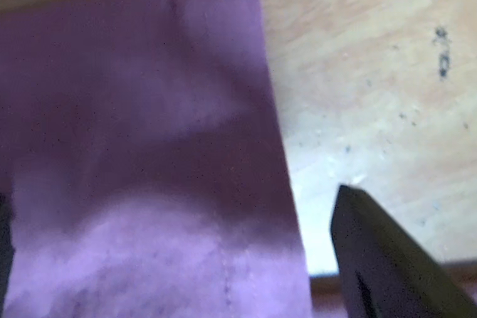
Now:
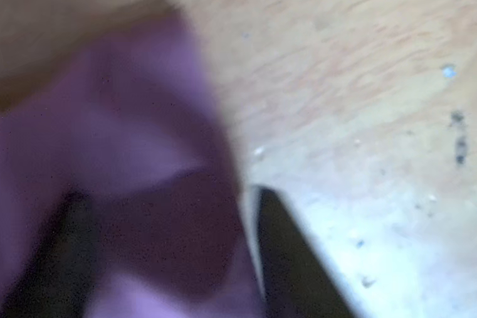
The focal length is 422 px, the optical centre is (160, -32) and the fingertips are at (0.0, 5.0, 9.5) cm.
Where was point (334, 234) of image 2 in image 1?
[323, 141]
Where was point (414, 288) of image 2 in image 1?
[397, 190]
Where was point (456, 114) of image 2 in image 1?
[440, 30]
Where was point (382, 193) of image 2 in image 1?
[367, 103]
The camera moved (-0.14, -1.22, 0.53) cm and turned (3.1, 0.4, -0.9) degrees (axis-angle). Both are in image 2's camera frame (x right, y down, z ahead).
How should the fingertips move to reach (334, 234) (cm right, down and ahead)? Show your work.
Match in image 1: (323, 141)
Lens distortion: small
With the camera's turn undone = (323, 141) rotated by (-3.1, -0.4, 0.9) degrees = (321, 170)
Disparity in y = 170 - 234 = -64 px
Pixels from centre = 170 - (-32) = 202 px
Depth = (focal length · move down - pixels from centre · move ahead) / disparity = (422 · (-1.22) - 202 · 0.53) / (-64) = (-514.84 - 107.06) / (-64) = -621.9 / (-64) = 9.7 cm
Right of the camera ≈ 4.0 cm
Down from the camera ≈ 5.7 cm
Offset = (right, down, depth) - fingertips = (4.0, 5.7, 9.7) - (0.0, 5.0, 9.5) = (4.0, 0.7, 0.2) cm
Would the fingertips close on that exact spot? maybe
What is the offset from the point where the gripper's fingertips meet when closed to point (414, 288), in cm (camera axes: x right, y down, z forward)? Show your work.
Match in image 1: (397, 190)
Lens distortion: small
With the camera's turn undone = (397, 190) rotated by (-3.1, -0.4, 0.9) degrees = (397, 223)
Disparity in y = 223 - 288 = -65 px
Pixels from centre = 223 - (-32) = 255 px
Depth = (focal length · move down - pixels from centre · move ahead) / disparity = (422 · (-1.22) - 255 · 0.53) / (-65) = (-514.84 - 135.15) / (-65) = -649.99 / (-65) = 10.0 cm
Right of the camera ≈ 6.0 cm
Down from the camera ≈ 7.1 cm
Offset = (right, down, depth) - fingertips = (6.0, 7.1, 10.0) - (0.0, 5.0, 9.5) = (6.0, 2.1, 0.5) cm
Would the fingertips close on that exact spot? no
